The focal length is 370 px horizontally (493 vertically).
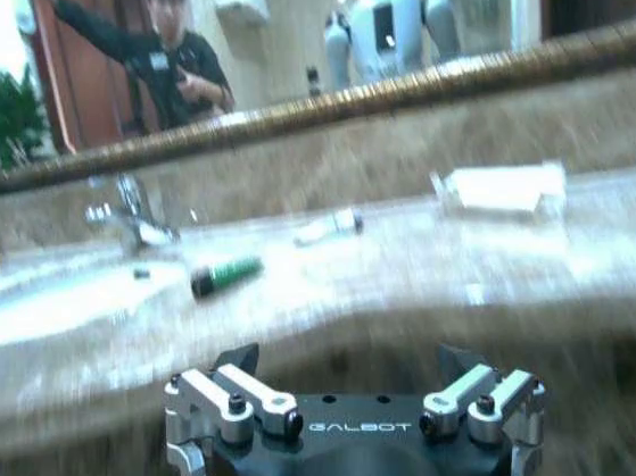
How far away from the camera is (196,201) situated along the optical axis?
857 mm

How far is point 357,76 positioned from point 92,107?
6.298 feet

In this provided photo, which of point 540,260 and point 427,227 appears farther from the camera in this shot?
point 427,227

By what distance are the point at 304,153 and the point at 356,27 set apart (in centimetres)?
87.8

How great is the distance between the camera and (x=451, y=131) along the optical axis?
67.1 centimetres

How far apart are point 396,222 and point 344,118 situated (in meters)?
0.21

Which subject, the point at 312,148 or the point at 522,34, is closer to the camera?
the point at 312,148

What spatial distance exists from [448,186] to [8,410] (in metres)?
0.57

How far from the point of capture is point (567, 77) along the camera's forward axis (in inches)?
23.70

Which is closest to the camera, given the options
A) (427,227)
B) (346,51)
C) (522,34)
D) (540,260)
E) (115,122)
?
(540,260)

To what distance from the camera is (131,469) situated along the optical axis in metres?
0.35

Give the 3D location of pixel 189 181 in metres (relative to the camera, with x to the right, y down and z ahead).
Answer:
(-0.293, -0.098, 0.855)

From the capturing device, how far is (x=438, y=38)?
56.54 inches

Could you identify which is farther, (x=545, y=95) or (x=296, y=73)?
(x=296, y=73)

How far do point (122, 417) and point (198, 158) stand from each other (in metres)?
0.57

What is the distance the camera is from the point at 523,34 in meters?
1.93

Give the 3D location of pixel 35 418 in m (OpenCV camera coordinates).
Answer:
(-0.244, 0.118, 0.327)

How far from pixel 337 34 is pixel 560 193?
1.22 meters

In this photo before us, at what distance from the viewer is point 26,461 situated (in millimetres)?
331

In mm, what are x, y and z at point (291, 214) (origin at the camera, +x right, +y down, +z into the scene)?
(-55, -38, 792)

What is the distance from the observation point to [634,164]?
0.59m

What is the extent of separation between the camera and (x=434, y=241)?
0.49 meters

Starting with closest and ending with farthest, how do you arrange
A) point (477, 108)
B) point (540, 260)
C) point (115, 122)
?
1. point (540, 260)
2. point (477, 108)
3. point (115, 122)
